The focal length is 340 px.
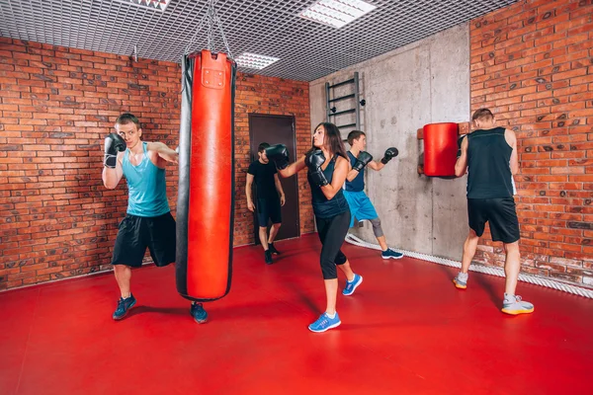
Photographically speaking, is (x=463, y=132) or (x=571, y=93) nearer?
(x=571, y=93)

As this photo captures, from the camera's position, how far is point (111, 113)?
4238 mm

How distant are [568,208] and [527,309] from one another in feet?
3.66

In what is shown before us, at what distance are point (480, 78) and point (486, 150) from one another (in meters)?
1.32

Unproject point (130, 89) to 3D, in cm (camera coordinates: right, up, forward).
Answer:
(-214, 140, 438)

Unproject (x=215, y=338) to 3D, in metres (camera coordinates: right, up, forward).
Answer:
(-0.58, -1.02, 2.45)

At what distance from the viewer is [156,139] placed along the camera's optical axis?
4.59 m

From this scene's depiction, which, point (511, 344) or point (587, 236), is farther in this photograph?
point (587, 236)

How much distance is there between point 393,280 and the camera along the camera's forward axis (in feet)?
11.4

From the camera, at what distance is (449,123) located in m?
3.55

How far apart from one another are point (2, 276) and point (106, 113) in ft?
7.09

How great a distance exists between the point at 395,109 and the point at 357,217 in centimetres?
160

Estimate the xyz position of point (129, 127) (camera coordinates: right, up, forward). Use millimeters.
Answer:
(-1267, 530, 2572)

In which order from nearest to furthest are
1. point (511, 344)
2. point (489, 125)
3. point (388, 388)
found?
point (388, 388), point (511, 344), point (489, 125)

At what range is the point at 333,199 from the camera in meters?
2.44

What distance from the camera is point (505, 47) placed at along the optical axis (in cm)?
337

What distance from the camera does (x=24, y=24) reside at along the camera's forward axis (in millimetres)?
3314

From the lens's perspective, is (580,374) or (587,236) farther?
(587,236)

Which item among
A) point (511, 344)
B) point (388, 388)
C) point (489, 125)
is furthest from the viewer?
point (489, 125)

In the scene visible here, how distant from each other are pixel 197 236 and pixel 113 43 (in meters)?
3.20

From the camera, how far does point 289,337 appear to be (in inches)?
95.0

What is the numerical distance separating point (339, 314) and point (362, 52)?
3.48 m

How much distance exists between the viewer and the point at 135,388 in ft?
6.23
